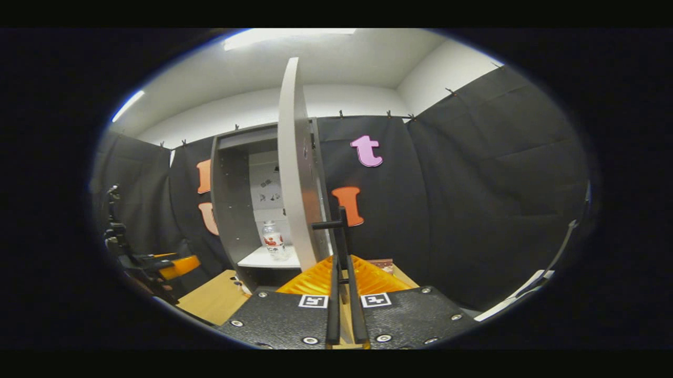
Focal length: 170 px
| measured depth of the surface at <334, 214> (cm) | 112.9 |
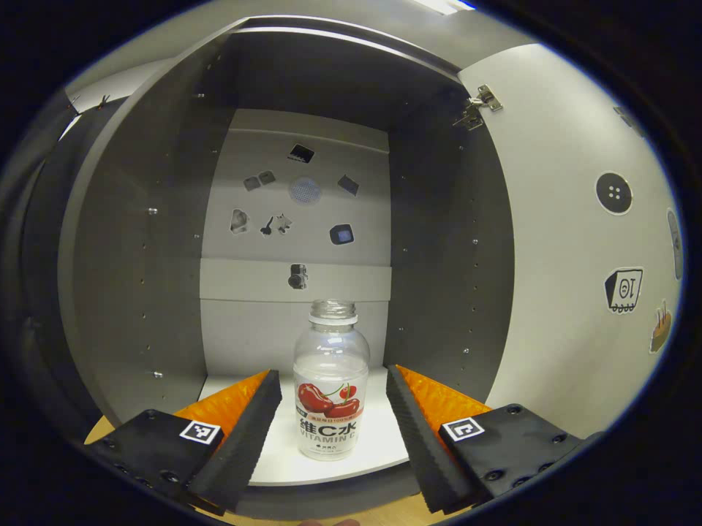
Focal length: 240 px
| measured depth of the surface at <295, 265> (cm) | 39.3 |
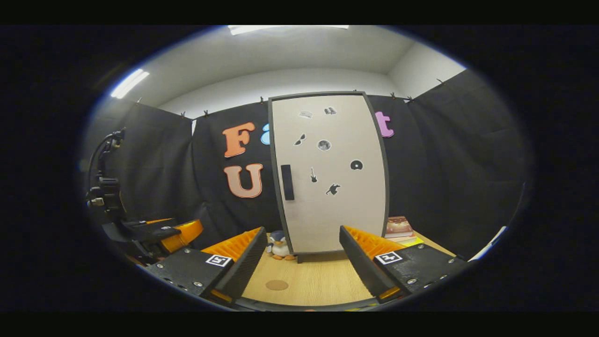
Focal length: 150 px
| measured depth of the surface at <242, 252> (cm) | 8.8 |
